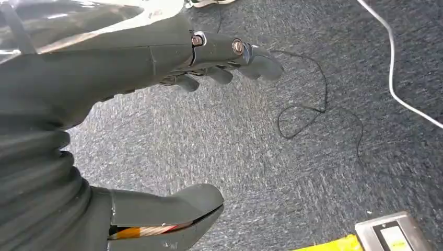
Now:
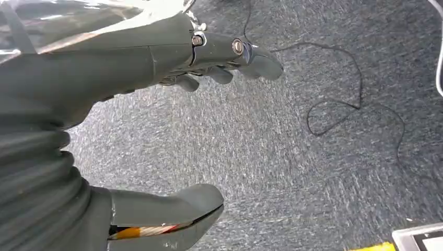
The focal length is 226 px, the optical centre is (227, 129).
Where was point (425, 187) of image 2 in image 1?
[382, 182]
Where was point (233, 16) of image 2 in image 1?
[209, 26]
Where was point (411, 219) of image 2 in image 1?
[371, 212]
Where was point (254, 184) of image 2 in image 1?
[231, 187]
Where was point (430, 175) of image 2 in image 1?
[386, 171]
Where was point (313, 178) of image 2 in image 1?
[285, 178]
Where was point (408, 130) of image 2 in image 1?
[367, 131]
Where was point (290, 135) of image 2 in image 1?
[264, 139]
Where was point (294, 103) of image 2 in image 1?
[267, 109]
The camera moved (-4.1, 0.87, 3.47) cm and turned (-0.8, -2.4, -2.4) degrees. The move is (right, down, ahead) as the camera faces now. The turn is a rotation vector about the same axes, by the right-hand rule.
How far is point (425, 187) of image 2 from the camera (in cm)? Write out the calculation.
Match in image 1: (382, 182)
Lens distortion: small
Without the rotation = (382, 182) rotated by (0.8, 2.4, 2.4) degrees = (393, 187)
Disparity in x = 393 - 425 = -32 px
Pixels from centre = 393 - 227 = 166 px
Depth = (focal length * move right - pixels from centre * move ahead) / disparity = (226 * (-4.1) - 166 * 3.47) / (-32) = (-926.6 - 576.02) / (-32) = -1502.62 / (-32) = 47.0 cm
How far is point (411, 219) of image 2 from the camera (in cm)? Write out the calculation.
Match in image 1: (371, 212)
Lens distortion: small
Without the rotation = (371, 212) rotated by (0.8, 2.4, 2.4) degrees = (380, 217)
Disparity in x = 380 - 411 = -31 px
Pixels from centre = 380 - 227 = 153 px
Depth = (focal length * move right - pixels from centre * move ahead) / disparity = (226 * (-4.1) - 153 * 3.47) / (-31) = (-926.6 - 530.91) / (-31) = -1457.51 / (-31) = 47.0 cm
